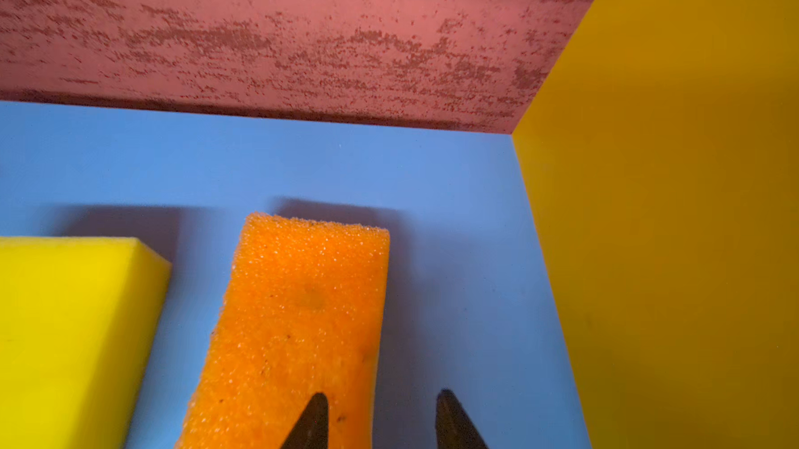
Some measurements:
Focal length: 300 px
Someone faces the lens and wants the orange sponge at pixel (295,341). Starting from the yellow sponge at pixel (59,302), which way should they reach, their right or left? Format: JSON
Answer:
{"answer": "left"}
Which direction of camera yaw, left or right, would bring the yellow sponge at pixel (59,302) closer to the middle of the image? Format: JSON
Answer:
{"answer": "left"}
